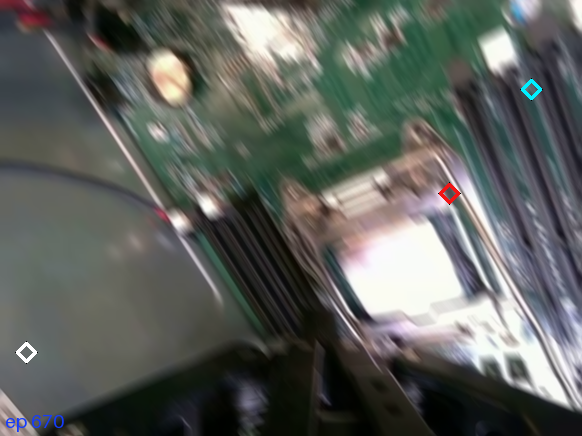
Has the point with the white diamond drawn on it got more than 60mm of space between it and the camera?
yes
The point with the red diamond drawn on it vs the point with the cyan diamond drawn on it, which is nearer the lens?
the point with the cyan diamond drawn on it
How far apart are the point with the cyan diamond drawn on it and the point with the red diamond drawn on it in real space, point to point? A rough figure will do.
about 40mm
